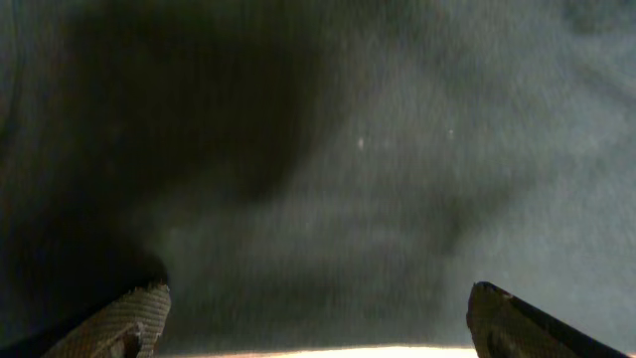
Q1. camera to point (41,74) distance pls
A1. 83 millimetres

Q2. camera to point (24,60) distance pls
A2. 81 millimetres

Q3. camera to point (220,154) distance pls
A3. 96 millimetres

Q4. camera to point (28,124) distance pls
A4. 86 millimetres

Q5. camera to point (527,134) distance pls
A5. 102 millimetres

Q6. camera to point (504,46) distance pls
A6. 91 millimetres

Q7. Tell me the distance from the viewpoint to point (224,249).
A7. 106 millimetres

